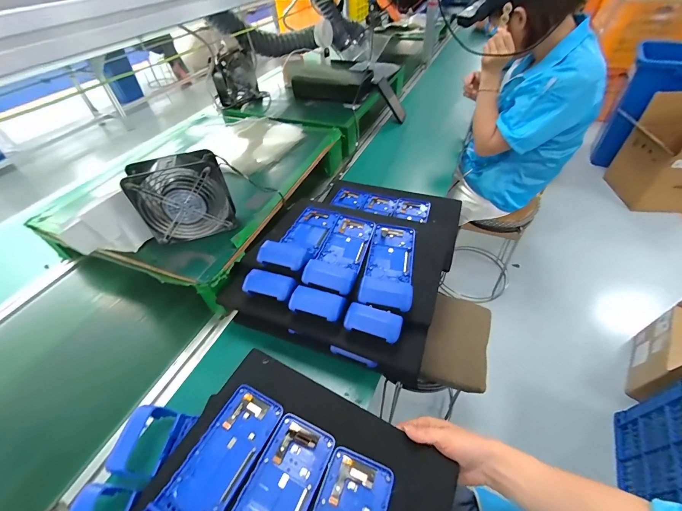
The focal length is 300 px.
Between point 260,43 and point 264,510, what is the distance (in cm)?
133.8

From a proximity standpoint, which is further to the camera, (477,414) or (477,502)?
(477,414)

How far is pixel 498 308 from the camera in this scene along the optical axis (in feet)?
6.793

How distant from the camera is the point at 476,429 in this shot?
1482 millimetres

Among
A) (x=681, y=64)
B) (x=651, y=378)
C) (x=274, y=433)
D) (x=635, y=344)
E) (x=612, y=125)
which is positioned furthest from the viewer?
(x=612, y=125)

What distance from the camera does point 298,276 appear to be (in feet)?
1.602

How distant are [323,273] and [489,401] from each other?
146.6 cm

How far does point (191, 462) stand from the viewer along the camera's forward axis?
398 millimetres

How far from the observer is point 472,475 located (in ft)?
1.326

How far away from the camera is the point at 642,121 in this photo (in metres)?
1.719

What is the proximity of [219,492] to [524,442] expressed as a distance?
5.074 feet

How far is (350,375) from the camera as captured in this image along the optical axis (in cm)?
50.9

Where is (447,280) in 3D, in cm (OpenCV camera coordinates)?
(66.4, 15.6, 187.6)

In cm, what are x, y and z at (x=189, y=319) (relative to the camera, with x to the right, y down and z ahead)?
(-33.4, 14.1, 66.2)

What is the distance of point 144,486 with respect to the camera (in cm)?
39.8

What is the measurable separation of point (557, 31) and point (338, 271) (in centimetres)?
87.2

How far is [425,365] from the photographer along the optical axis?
71.1 cm

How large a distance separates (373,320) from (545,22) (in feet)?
3.065

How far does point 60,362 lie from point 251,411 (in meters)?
0.351

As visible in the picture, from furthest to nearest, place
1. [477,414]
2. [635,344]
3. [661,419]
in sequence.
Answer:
[477,414] > [635,344] > [661,419]

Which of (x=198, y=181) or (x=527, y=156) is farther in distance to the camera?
(x=527, y=156)

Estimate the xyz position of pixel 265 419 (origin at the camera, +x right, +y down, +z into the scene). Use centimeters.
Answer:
(-10.8, 23.4, 42.9)

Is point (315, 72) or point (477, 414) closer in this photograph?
point (315, 72)
